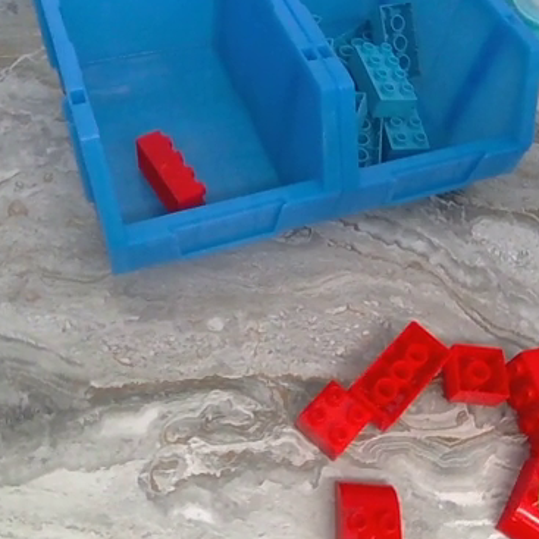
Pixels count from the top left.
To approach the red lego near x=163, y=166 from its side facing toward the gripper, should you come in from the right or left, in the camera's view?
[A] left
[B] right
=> [B]
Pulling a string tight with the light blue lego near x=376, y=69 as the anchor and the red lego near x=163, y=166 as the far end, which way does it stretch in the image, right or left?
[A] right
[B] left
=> [B]
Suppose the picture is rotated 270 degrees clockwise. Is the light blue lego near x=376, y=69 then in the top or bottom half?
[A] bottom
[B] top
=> [B]
